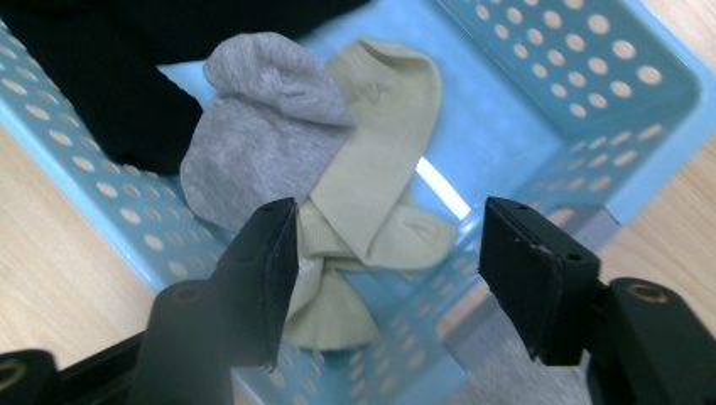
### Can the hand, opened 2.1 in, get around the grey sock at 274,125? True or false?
False

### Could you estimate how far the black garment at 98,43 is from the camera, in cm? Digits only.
20.6

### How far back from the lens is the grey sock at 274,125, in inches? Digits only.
8.2

